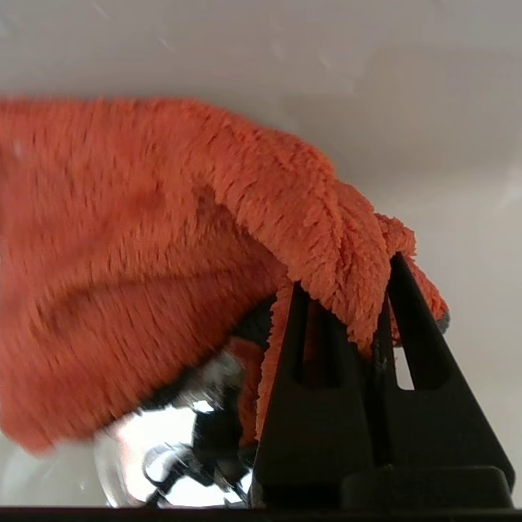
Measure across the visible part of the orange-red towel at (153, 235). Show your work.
Real span ~ 8.7 cm
Edge pixels: (137, 100), (171, 382)
Span in pixels = sqrt((171 - 137)**2 + (382 - 100)**2) = 284 px
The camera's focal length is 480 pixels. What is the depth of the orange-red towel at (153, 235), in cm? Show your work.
Depth = focal length * real span / span in pixels = 480 * 8.7 / 284 = 14.7 cm
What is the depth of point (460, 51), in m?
0.149
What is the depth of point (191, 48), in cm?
13.6
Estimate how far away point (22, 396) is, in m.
0.147
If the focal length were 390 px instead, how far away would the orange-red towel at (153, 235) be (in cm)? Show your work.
Depth = focal length * real span / span in pixels = 390 * 8.7 / 284 = 11.9 cm
